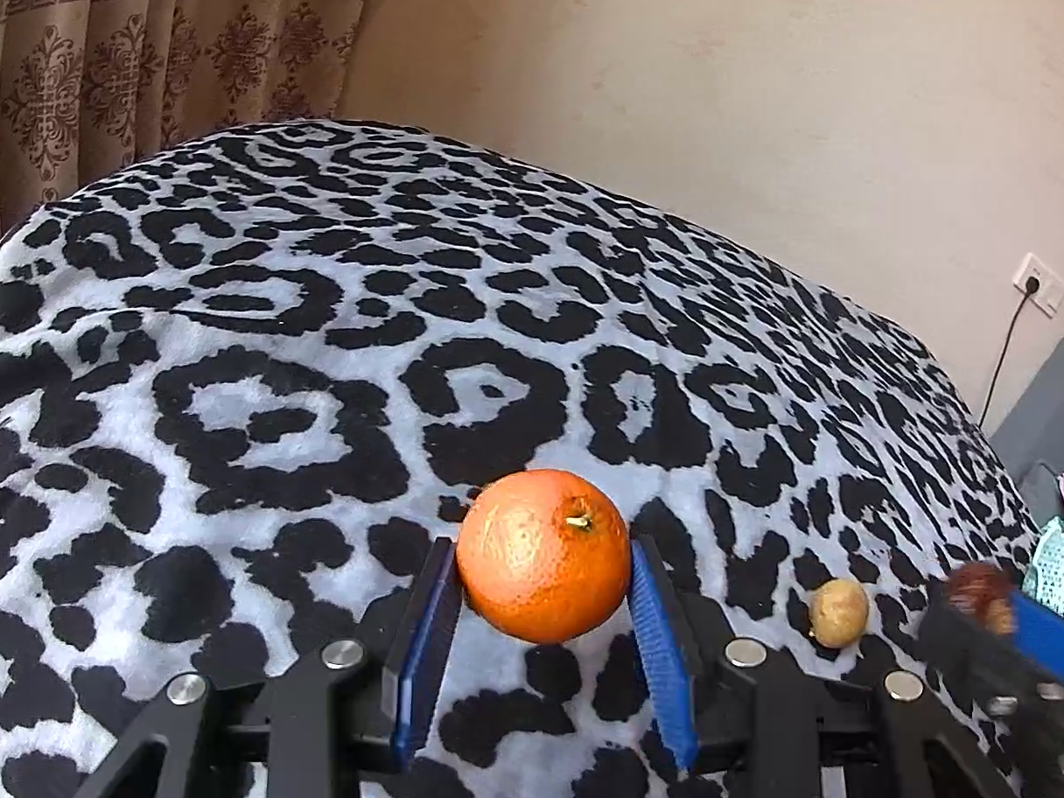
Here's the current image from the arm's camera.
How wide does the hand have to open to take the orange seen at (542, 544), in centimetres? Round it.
About 4 cm.
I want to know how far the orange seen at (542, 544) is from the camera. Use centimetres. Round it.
About 10 cm.
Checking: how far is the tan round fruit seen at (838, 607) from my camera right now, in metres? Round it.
About 0.18 m.
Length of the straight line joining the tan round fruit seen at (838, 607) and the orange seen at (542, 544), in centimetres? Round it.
About 15 cm.
